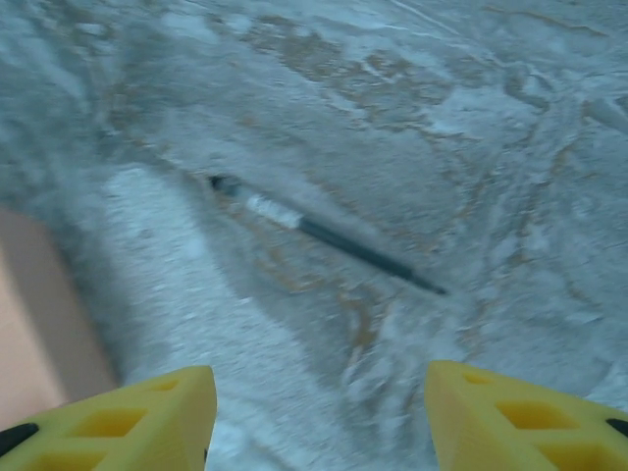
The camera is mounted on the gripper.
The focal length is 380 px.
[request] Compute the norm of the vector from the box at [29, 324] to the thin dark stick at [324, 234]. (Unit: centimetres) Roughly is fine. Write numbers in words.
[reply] Thirteen centimetres
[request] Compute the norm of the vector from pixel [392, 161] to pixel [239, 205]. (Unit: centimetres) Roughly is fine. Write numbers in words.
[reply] Eight centimetres
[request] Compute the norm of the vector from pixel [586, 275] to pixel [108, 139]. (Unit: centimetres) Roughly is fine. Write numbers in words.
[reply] Twenty-six centimetres
